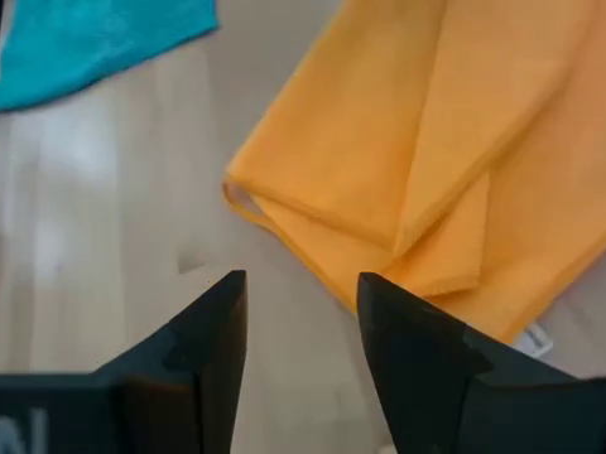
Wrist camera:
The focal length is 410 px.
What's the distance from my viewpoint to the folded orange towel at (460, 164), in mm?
198 mm
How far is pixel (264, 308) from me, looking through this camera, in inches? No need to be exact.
9 in
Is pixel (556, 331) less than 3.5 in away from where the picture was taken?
no
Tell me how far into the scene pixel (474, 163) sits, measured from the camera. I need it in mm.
196 mm
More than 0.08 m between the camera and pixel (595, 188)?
yes
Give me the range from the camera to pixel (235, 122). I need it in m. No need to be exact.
0.28 m
